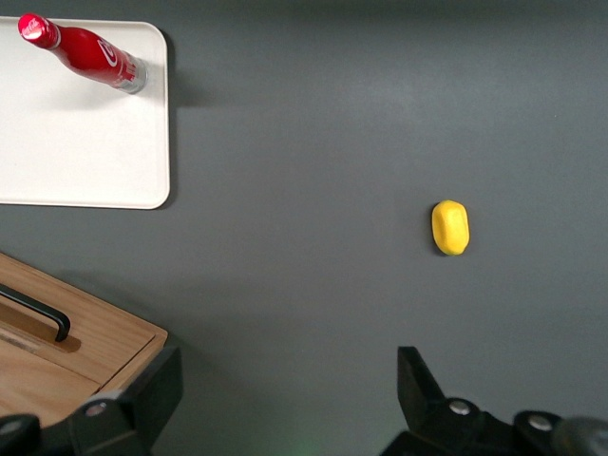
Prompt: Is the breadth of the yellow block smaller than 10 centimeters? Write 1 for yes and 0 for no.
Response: 1

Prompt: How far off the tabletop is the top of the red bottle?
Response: approximately 18.4 centimeters

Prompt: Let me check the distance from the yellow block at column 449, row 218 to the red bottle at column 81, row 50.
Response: approximately 50.2 centimeters

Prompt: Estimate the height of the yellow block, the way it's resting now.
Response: approximately 4.5 centimeters

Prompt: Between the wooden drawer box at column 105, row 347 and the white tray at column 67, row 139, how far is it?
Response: approximately 31.5 centimeters

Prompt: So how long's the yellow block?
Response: approximately 8.1 centimeters

